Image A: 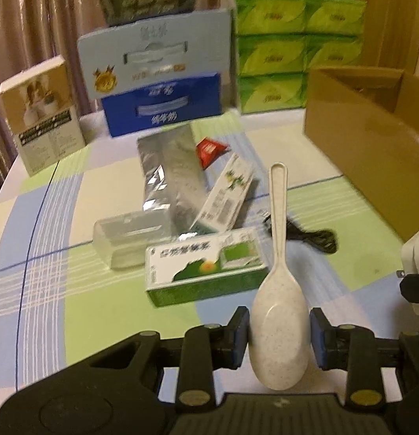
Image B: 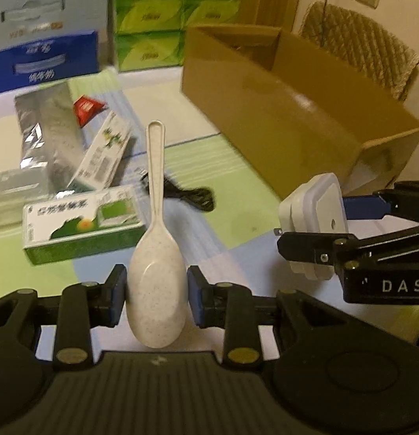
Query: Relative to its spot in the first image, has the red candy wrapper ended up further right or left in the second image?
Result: left
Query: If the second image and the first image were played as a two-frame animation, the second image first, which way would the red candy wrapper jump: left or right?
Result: right
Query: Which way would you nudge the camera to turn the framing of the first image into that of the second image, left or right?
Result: right
